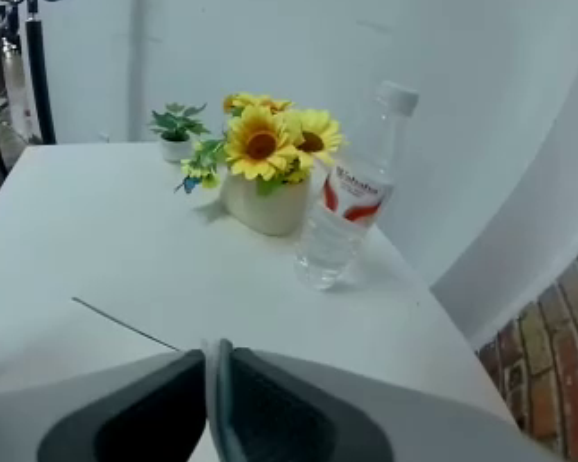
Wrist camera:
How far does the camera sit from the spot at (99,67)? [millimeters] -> approx. 842 mm
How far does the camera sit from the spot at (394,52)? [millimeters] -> approx. 533 mm
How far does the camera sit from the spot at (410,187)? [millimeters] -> approx. 659 mm
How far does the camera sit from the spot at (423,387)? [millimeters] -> approx. 270 mm
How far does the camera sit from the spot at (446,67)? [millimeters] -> approx. 508 mm
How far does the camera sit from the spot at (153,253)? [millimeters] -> approx. 282 mm
